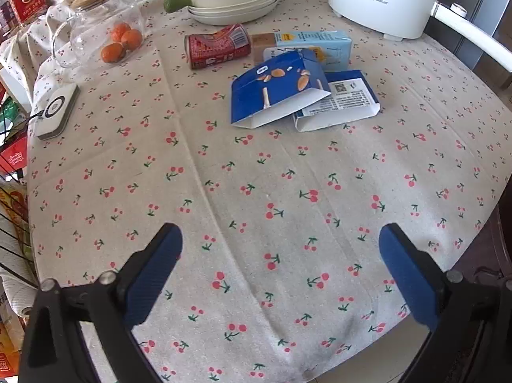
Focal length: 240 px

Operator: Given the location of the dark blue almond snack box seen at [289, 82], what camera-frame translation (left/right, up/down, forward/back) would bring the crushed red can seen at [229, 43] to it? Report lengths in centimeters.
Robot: 7.2 centimetres to the right / 7.3 centimetres down / 5.2 centimetres back.
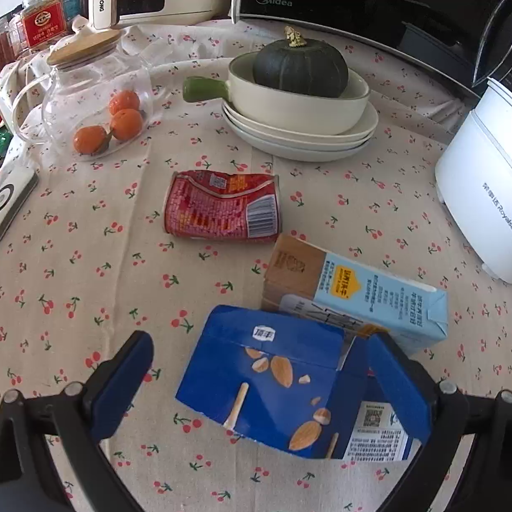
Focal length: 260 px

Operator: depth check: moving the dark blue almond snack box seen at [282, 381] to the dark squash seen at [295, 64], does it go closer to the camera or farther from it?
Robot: Farther.
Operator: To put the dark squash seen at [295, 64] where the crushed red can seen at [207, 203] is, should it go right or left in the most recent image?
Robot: Left.
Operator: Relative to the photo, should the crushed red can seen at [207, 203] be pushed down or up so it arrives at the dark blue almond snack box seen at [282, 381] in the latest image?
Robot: Down.
